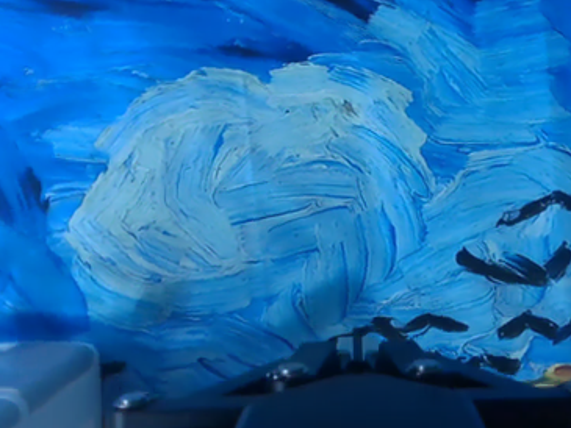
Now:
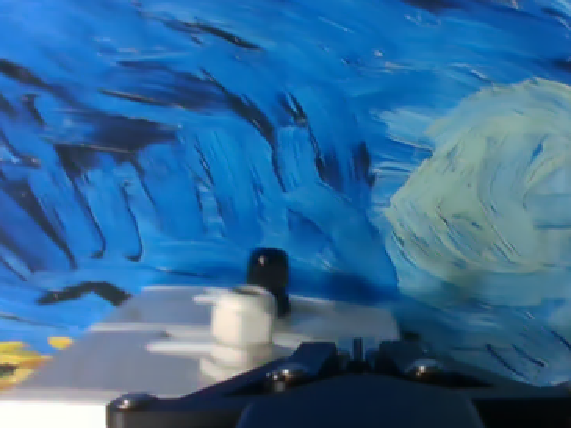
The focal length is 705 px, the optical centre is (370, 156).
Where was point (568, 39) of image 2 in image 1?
[230, 22]
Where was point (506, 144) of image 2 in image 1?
[184, 142]
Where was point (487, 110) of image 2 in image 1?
[157, 110]
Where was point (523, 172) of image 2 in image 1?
[207, 169]
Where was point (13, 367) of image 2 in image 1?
out of view
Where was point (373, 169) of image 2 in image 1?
[45, 194]
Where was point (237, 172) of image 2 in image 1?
out of view
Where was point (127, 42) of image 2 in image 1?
out of view
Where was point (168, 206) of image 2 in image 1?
out of view
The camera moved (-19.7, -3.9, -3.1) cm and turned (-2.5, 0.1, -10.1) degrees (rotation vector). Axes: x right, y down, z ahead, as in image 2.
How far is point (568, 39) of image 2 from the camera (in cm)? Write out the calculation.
Match in image 1: (230, 22)
Lens distortion: small
With the camera's turn undone = (230, 22) rotated by (2.5, -0.1, 10.1) degrees = (256, -33)
Shift in x = 256 - 568 = -312 px
Pixels from centre = 256 - 370 = -114 px
Depth = (focal length * move right - pixels from centre * move ahead) / shift = (705 * (-19.7) - (-114) * (-3.1)) / (-312) = (-13888.5 - 353.4) / (-312) = -14241.9 / (-312) = 45.6 cm
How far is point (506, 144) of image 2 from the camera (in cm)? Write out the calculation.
Match in image 1: (184, 142)
Lens distortion: small
With the camera's turn undone = (184, 142) rotated by (2.5, -0.1, 10.1) degrees = (190, 79)
Shift in x = 190 - 506 = -316 px
Pixels from centre = 190 - 370 = -180 px
Depth = (focal length * move right - pixels from centre * move ahead) / shift = (705 * (-19.7) - (-180) * (-3.1)) / (-316) = (-13888.5 - 558) / (-316) = -14446.5 / (-316) = 45.7 cm
